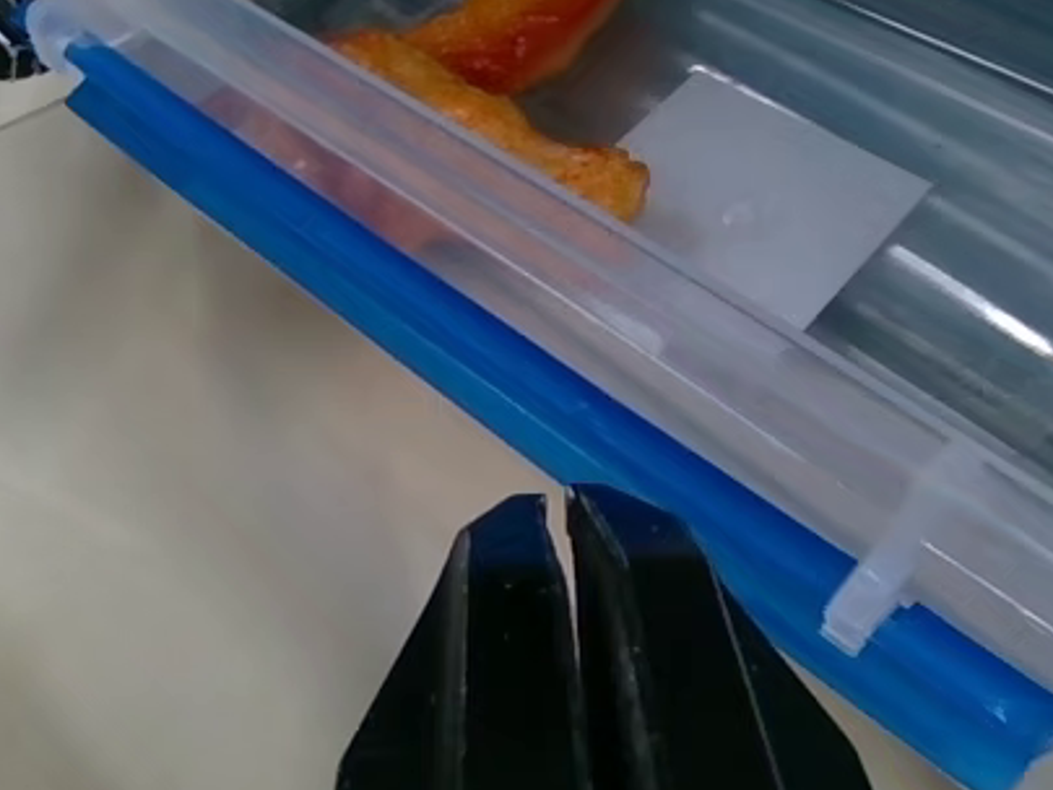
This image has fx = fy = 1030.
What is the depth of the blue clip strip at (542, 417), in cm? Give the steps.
Physical size ~ 15.2 cm
Edges: (73, 95), (1037, 758)
Size in the image = sqrt((1037 - 73)**2 + (758 - 95)**2) = 1170 px
Distance = focal length * physical size / size in the image = 1030 * 15.2 / 1170 = 13.4 cm
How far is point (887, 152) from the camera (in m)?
0.20
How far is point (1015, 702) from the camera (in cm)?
10.6
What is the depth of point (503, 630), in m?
0.07
